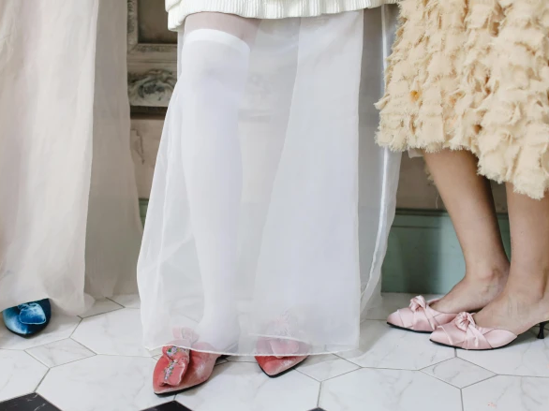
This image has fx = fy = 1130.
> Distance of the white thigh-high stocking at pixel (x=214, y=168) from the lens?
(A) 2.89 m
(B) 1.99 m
(B)
